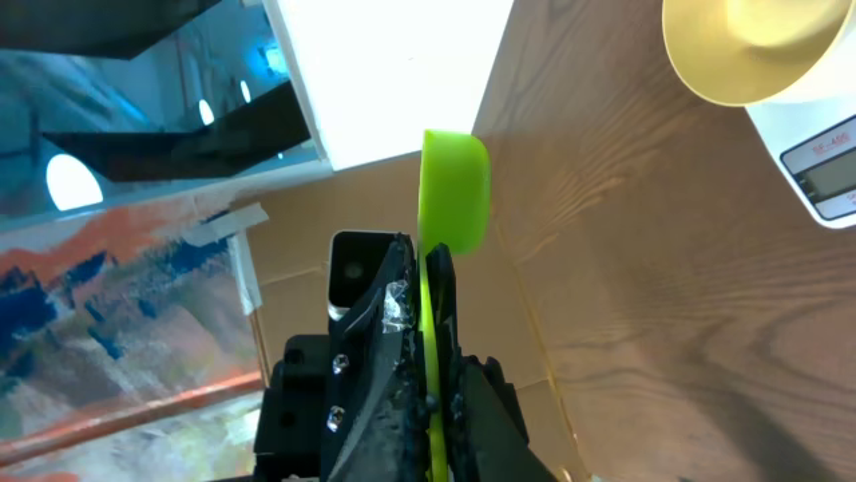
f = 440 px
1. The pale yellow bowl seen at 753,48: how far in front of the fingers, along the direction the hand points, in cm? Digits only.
24.1
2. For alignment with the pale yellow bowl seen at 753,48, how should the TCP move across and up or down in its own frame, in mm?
right 217, then up 68
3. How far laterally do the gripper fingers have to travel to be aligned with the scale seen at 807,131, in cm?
right 25.4
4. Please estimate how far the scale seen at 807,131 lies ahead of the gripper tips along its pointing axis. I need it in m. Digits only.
0.220
